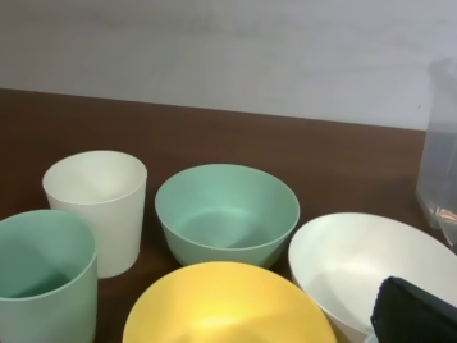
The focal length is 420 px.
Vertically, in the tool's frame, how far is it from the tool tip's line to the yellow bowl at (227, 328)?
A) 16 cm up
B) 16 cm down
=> B
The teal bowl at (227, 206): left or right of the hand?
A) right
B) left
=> A
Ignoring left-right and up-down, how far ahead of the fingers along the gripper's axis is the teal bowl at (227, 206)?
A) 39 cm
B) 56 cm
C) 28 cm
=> C
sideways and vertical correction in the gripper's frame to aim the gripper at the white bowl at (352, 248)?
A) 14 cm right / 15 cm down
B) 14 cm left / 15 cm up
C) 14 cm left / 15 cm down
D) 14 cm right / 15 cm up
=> A
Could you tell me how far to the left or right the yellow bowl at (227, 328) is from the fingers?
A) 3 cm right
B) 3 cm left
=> A
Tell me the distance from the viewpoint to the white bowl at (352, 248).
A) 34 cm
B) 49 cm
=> A
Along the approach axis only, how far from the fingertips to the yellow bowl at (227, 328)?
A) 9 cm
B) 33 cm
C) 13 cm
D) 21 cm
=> C
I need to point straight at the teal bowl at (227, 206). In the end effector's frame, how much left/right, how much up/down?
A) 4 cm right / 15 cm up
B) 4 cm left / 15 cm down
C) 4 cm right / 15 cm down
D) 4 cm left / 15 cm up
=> C
